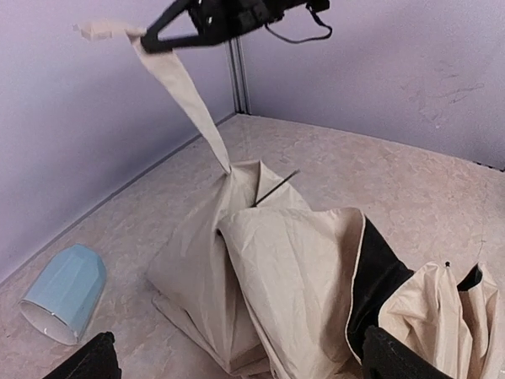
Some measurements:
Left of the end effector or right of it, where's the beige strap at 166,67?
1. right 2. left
2
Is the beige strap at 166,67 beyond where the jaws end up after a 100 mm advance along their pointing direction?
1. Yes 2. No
1
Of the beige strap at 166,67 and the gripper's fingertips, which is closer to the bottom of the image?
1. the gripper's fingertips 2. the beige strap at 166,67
1
